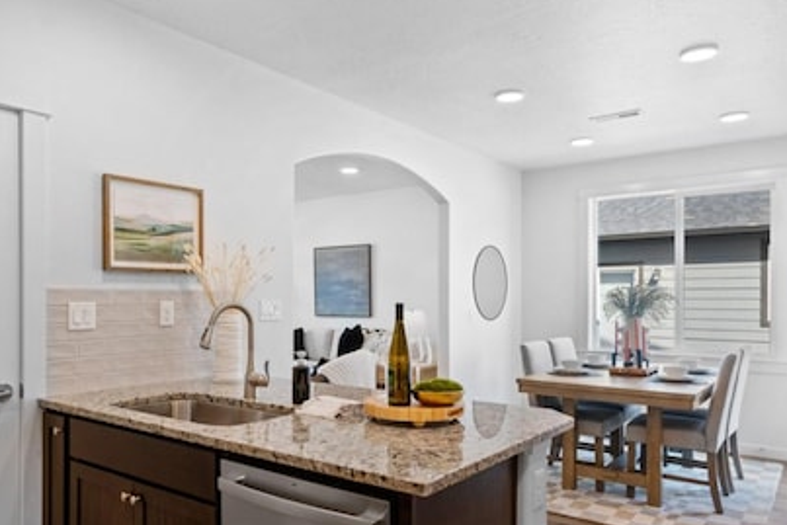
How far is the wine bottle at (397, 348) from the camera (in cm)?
203.5
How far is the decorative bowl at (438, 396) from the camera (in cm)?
199.1
